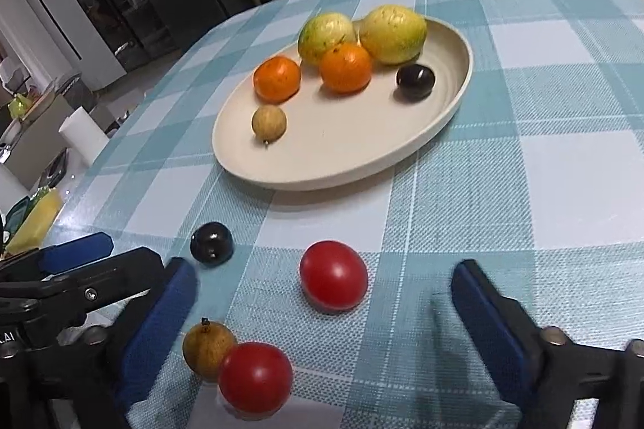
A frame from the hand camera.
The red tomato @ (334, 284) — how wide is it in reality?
30 mm
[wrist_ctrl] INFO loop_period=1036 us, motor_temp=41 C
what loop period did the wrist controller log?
The logged loop period is 1036 us.
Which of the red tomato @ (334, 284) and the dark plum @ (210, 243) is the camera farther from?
The dark plum
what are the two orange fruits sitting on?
a cream-colored plate
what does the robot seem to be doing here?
probably picking up small fruit
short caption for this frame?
Gripper over fruit on a checked tablecloth
